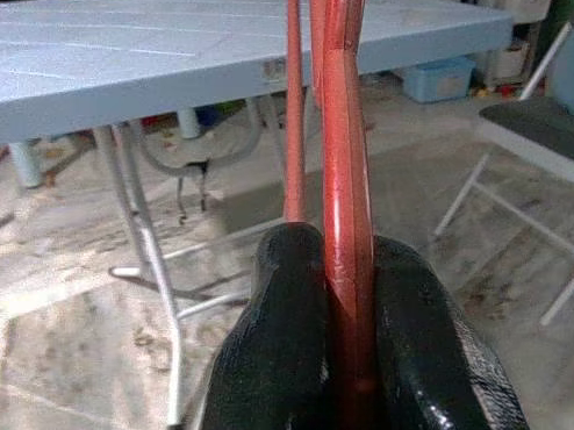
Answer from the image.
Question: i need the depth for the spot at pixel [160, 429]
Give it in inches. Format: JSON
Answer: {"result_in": 36.8}

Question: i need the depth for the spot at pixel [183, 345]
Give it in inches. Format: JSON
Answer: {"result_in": 43.2}

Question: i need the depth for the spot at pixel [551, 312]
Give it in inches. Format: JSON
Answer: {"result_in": 40.9}

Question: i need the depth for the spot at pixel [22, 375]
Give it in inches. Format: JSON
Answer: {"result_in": 41.8}

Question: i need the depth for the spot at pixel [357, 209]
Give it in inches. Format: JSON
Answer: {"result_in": 3.1}

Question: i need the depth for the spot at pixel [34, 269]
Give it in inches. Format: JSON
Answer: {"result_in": 53.4}

